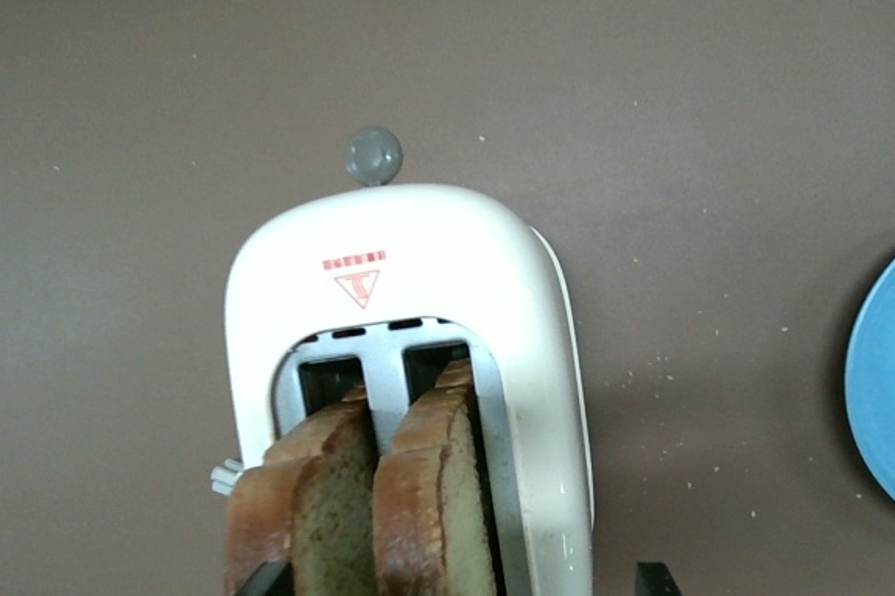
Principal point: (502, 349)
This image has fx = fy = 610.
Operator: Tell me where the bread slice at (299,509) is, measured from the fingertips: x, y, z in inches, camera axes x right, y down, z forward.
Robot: (-1.9, -0.6, 0.4)
